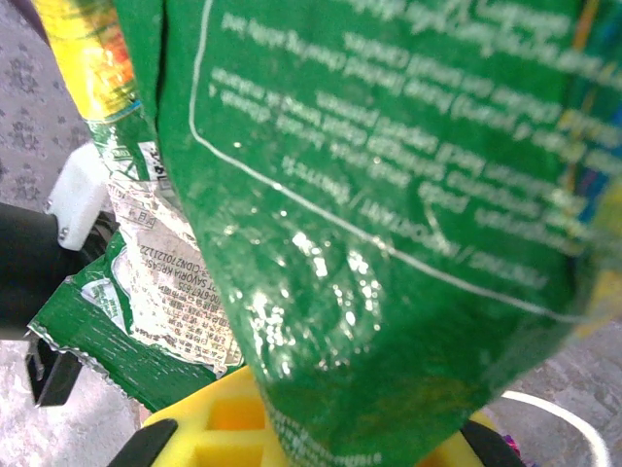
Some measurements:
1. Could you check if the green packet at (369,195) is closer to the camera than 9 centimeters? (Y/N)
Y
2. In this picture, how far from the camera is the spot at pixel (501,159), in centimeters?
Approx. 4.1 centimeters
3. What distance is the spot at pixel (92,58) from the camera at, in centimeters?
Approx. 6.4 centimeters
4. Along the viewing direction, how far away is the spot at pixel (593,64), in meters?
Approx. 0.037 meters
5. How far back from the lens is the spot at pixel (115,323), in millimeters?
Approx. 114 millimeters
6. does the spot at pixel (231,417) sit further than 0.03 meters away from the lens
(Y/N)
Y
